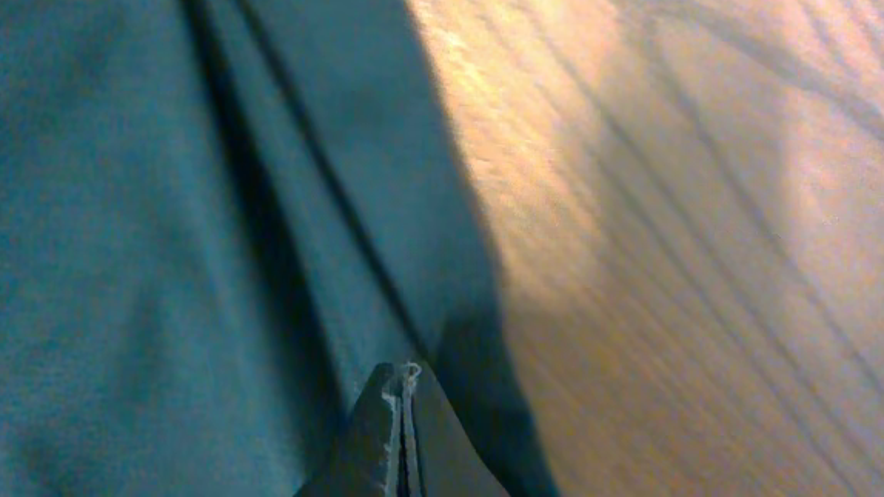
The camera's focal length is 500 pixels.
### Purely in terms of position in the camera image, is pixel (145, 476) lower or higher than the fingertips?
lower

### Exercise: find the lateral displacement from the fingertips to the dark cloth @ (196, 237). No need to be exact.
left 5 cm

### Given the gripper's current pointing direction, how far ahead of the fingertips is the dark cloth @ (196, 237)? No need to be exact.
4 cm

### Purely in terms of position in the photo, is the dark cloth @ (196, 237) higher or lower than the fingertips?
higher

